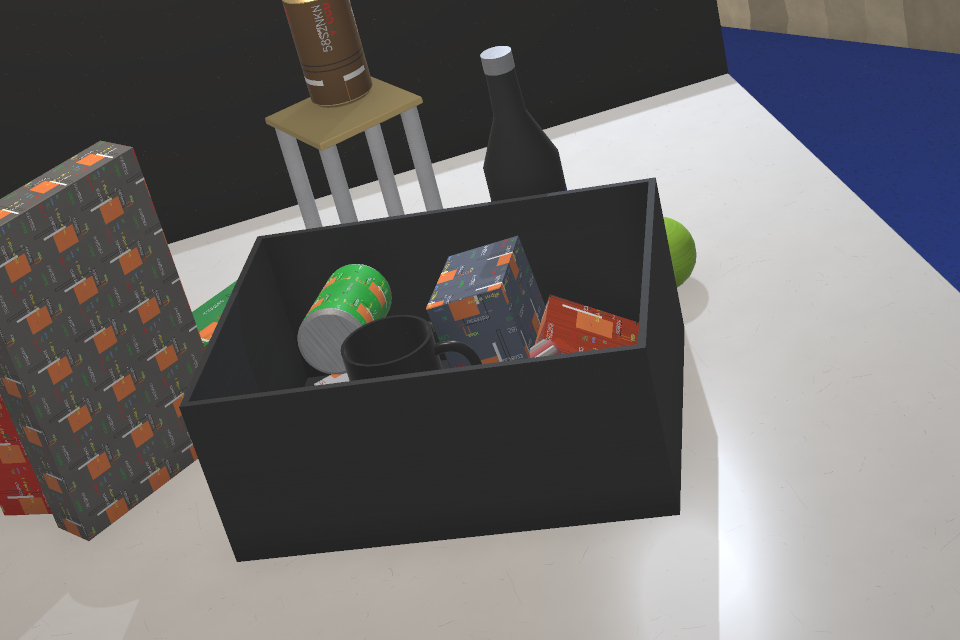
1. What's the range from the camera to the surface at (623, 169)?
2.05 meters.
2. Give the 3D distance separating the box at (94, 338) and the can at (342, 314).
0.23 meters.
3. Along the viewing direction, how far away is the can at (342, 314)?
1.57 meters.
